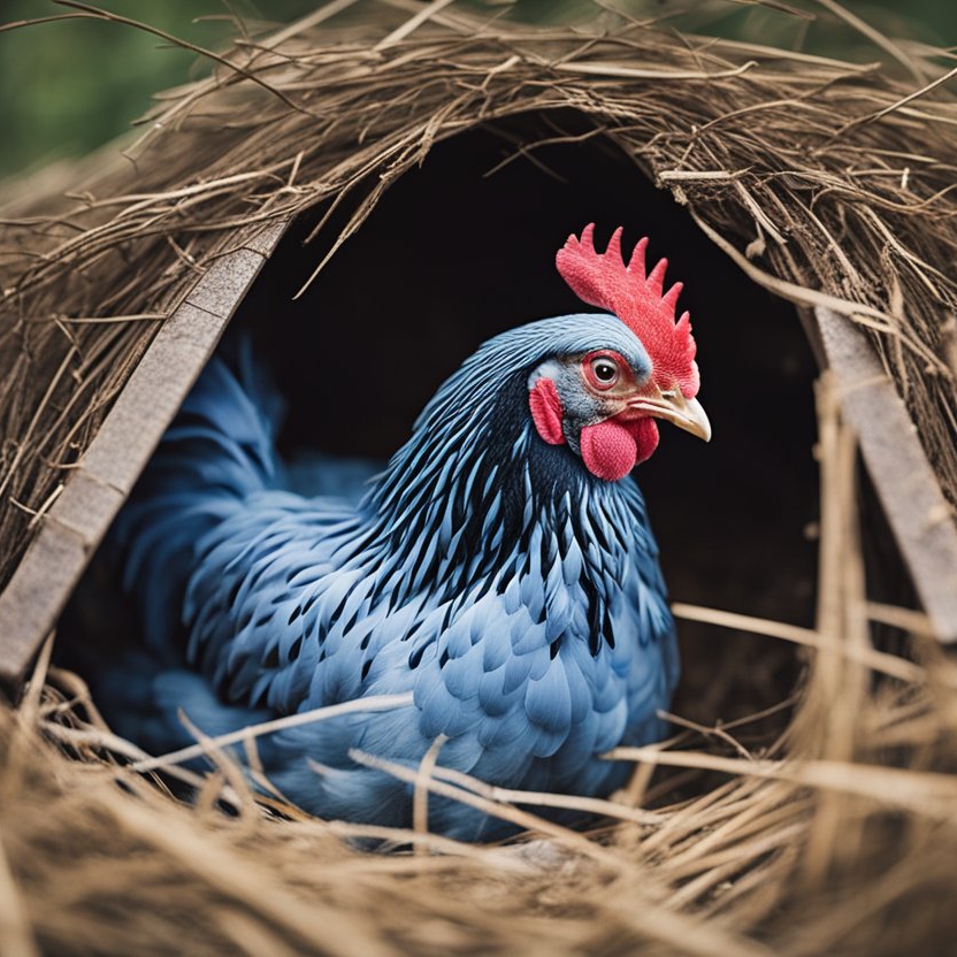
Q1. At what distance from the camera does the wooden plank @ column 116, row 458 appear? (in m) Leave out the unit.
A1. 0.737

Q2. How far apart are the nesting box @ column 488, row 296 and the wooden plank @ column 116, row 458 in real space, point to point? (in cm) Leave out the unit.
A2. 35.5

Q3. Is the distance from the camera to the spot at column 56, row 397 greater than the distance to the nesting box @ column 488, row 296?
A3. Nope.

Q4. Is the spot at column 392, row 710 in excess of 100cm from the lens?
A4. Nope.

